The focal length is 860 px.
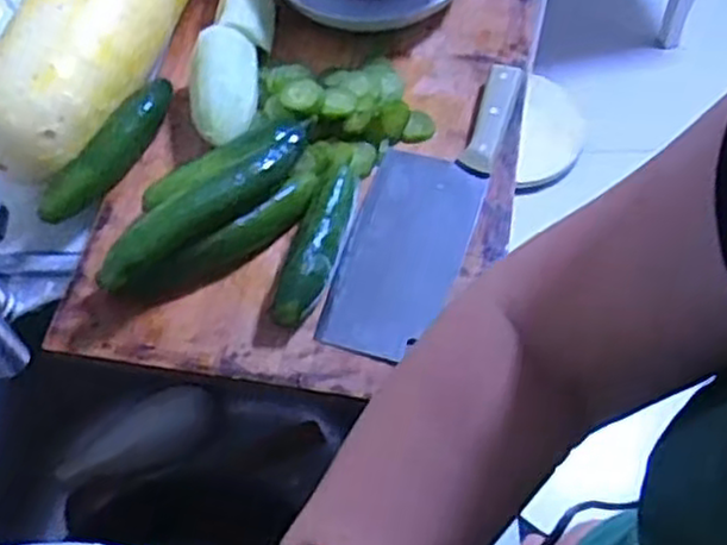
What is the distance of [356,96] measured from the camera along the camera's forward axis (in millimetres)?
710

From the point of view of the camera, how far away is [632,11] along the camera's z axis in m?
1.740

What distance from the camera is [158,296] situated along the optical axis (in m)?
0.640

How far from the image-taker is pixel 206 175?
2.079 feet

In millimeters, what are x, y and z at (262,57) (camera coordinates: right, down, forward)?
(-89, -190, 765)

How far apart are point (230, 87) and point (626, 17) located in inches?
50.85

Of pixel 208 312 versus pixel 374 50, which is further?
pixel 374 50

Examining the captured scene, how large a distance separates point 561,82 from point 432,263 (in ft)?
4.111

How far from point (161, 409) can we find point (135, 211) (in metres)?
0.206

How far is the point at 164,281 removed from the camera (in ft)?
2.081

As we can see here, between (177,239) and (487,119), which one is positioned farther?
(487,119)

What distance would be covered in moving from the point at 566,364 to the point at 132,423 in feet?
1.742

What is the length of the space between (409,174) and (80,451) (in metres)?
0.386

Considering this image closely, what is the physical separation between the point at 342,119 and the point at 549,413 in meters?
0.397

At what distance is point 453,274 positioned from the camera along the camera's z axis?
25.43 inches

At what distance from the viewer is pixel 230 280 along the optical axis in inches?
25.53

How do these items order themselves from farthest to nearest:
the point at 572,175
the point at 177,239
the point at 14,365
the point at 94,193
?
the point at 572,175
the point at 94,193
the point at 177,239
the point at 14,365

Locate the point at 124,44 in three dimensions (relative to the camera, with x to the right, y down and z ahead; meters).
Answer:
(-0.191, -0.182, 0.692)

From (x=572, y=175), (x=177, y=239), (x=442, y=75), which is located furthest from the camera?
(x=572, y=175)

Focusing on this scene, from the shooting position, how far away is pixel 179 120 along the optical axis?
75.4 cm

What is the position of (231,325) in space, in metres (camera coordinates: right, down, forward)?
(-0.096, 0.039, 0.625)

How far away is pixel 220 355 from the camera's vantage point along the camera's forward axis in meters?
0.612

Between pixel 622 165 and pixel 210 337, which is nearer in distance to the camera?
pixel 210 337
